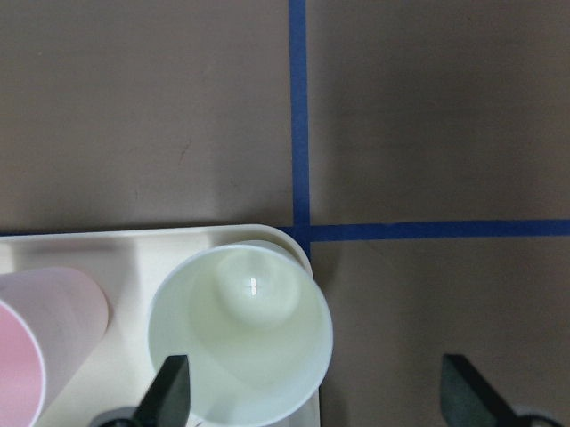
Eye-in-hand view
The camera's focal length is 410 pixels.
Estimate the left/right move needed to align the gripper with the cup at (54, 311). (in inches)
Left: 4.8 inches
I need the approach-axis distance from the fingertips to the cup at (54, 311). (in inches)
~1.3 inches
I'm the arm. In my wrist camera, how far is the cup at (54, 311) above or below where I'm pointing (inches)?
Up: 0.3 inches
